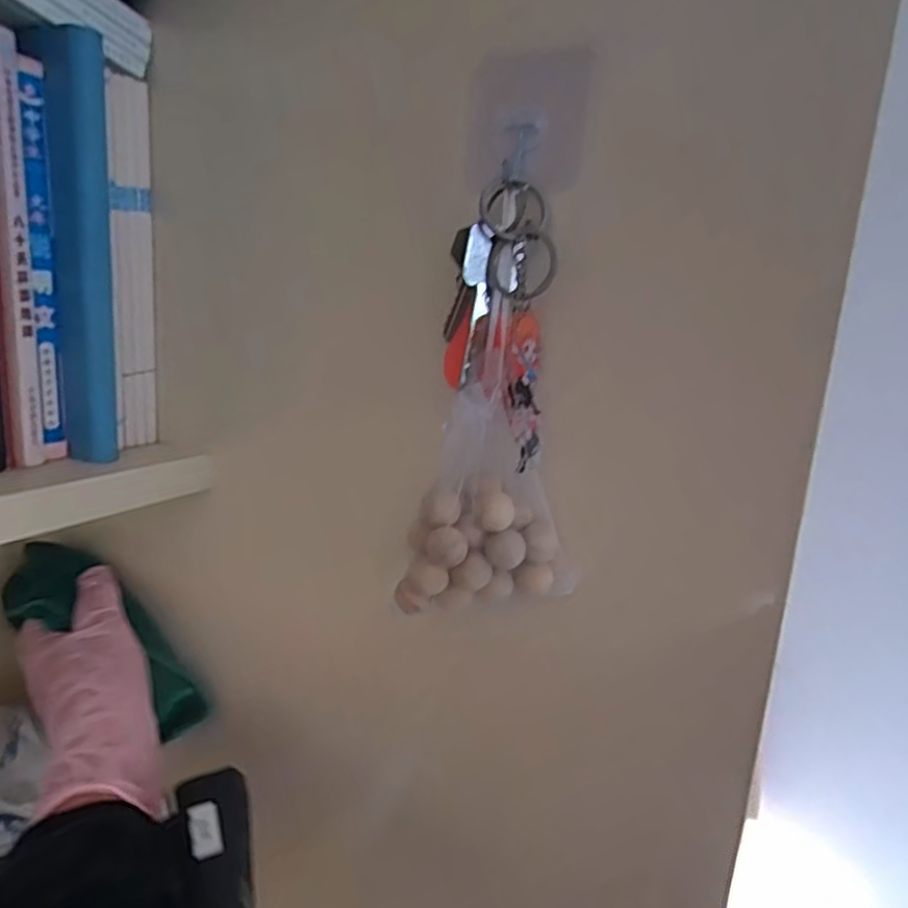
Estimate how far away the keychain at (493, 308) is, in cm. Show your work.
Opposite edges: (541, 194), (515, 471)
Real size ≈ 12.1 cm
Size in pixels = √((541 − 515)² + (471 − 194)²) = 278 px
Focal length ≈ 650 px
Depth = focal length × real size ÷ size in pixels = 650 × 12.1 ÷ 278 = 28.3 cm
